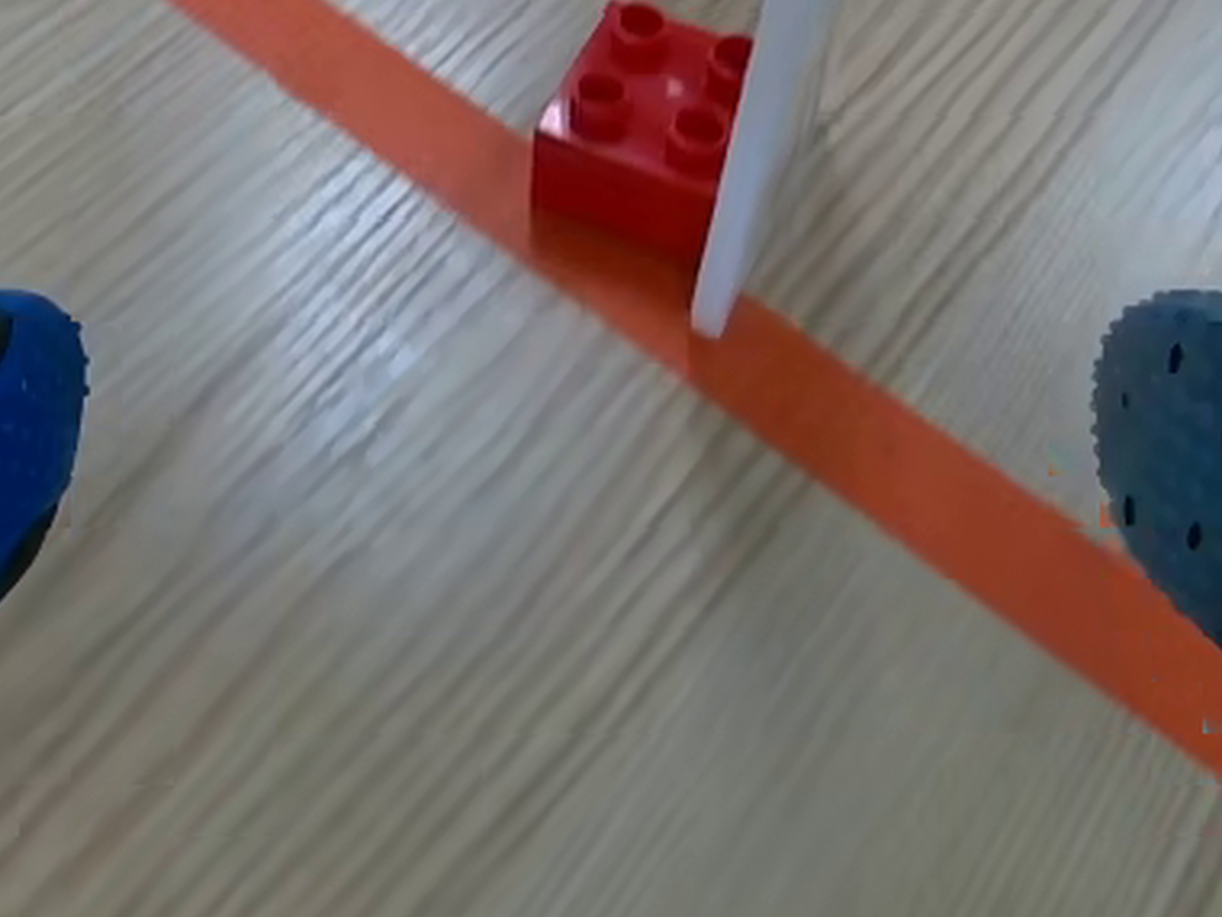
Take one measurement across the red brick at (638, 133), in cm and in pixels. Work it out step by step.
Real span ≈ 3.6 cm
Edge pixels: (605, 230), (677, 20)
Span in pixels = √((677 − 605)² + (230 − 20)²) = 222 px
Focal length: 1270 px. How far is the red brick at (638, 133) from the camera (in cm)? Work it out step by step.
Depth = focal length × real span ÷ span in pixels = 1270 × 3.6 ÷ 222 = 20.6 cm
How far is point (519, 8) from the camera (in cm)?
23.2
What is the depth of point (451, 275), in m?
0.201
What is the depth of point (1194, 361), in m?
0.097
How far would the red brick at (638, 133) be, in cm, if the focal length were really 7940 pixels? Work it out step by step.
Depth = focal length × real span ÷ span in pixels = 7940 × 3.6 ÷ 222 = 128.8 cm
